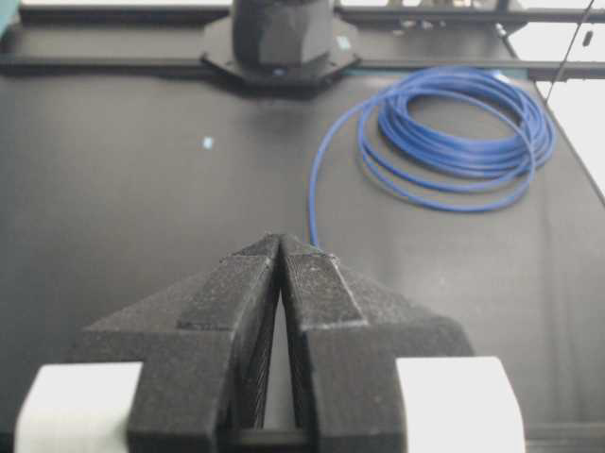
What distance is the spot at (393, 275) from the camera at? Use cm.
40.6cm
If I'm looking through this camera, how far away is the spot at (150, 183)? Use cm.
47.6cm
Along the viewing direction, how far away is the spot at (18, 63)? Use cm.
61.6cm
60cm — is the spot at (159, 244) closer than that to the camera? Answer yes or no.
Yes
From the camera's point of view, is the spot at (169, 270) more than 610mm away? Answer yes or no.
No
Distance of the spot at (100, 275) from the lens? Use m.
0.397m
